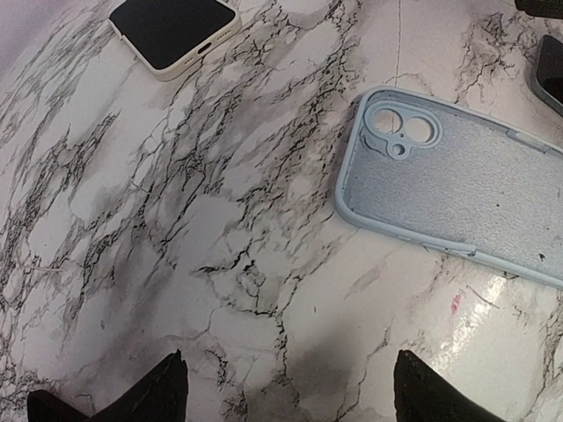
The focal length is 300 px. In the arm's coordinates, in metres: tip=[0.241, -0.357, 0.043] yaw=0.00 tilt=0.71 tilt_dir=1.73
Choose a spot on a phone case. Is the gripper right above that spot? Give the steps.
Phone case: at (471, 192)
Going straight down, the gripper lands at: (300, 353)
Offset right in the image ≈ 0.089 m
Offset up in the image ≈ 0.072 m
Image right, in the arm's axes = (cos(yaw), sin(yaw)) = (cos(0.00), sin(0.00)) = (1.000, 0.000)
Image up, in the arm's axes = (-sin(yaw), cos(yaw)) = (0.000, 1.000)
Move = offset right × image right + offset up × image up = 0.089 × (1.000, 0.000) + 0.072 × (0.000, 1.000) = (0.089, 0.072) m
New position = tip + move = (0.241, -0.357) + (0.089, 0.072) = (0.330, -0.285) m
Distance to move = √(0.089² + 0.072²) = 0.114 m
Lined up (within 0.02 m)? 0.114 ≥ 0.02, so no
